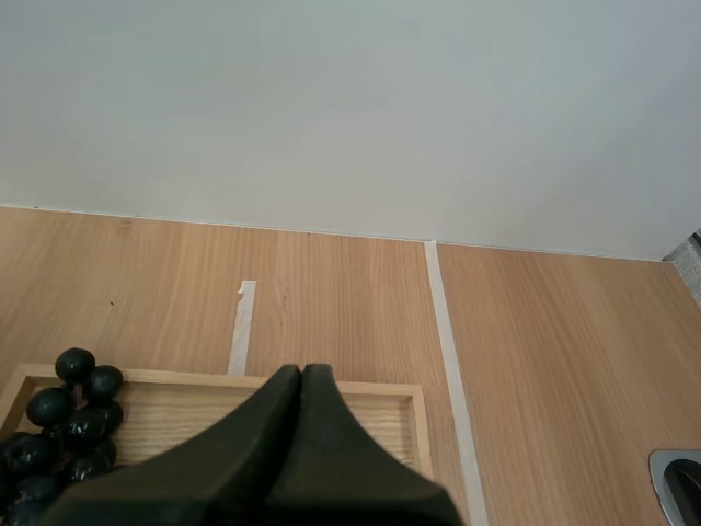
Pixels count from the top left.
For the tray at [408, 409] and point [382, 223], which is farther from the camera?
point [382, 223]
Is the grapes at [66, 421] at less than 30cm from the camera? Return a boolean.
true
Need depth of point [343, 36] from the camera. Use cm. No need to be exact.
25cm
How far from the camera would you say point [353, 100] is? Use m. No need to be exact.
0.29m
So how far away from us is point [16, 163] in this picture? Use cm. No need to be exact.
33cm
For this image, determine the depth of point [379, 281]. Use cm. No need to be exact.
37cm
